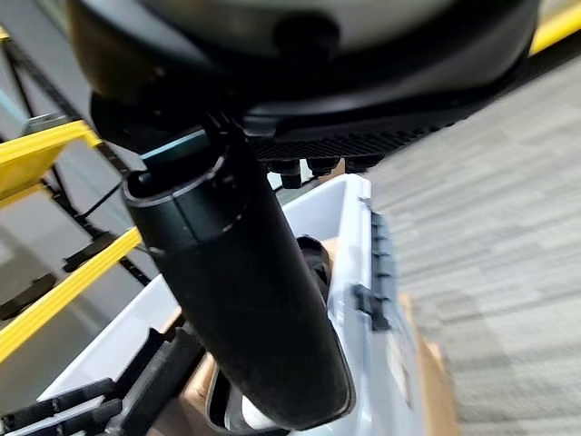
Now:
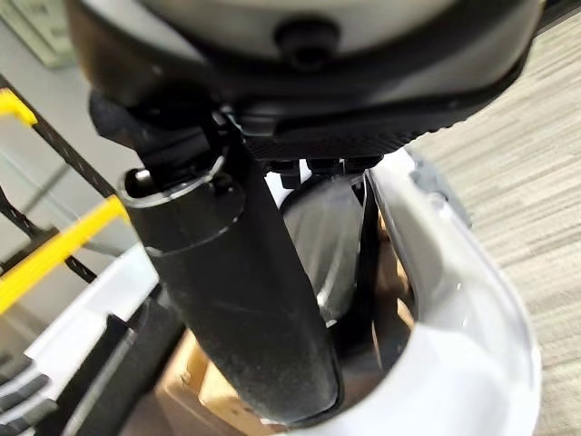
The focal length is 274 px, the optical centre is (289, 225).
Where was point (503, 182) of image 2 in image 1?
[525, 223]
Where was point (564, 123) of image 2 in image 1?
out of view
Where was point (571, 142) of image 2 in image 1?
out of view
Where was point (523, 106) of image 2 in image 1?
[559, 142]
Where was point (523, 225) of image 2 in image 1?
[536, 273]
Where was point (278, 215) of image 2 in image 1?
on the gripper
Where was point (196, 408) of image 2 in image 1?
[206, 417]
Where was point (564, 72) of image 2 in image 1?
out of view
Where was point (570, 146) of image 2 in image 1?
out of view
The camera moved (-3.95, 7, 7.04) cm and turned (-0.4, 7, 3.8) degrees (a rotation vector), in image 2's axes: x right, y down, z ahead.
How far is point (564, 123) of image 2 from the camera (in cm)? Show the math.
Match in image 1: out of view, so can't triangulate
Depth ≈ 78.5 cm
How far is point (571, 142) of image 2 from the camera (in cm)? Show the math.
Match in image 1: out of view, so can't triangulate
Depth ≈ 71.7 cm
